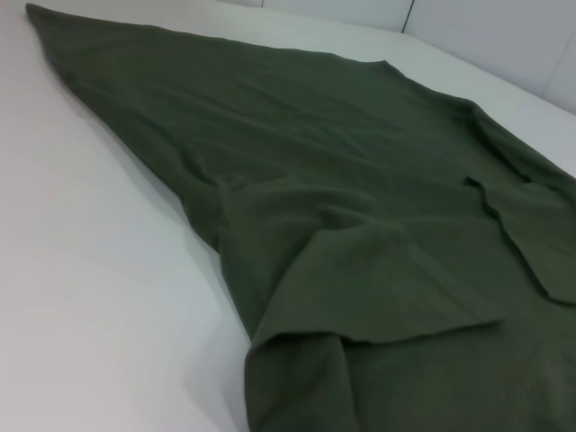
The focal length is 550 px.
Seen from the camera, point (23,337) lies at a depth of 22.3 cm.
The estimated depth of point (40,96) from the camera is 43.8 cm.
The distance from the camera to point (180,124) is 45.7 cm.
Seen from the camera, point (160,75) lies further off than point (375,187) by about 11.4 cm.
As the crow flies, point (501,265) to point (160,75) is 37.3 cm.
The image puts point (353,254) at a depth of 32.6 cm.
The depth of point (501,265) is 38.5 cm.
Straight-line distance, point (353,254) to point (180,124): 20.8 cm.
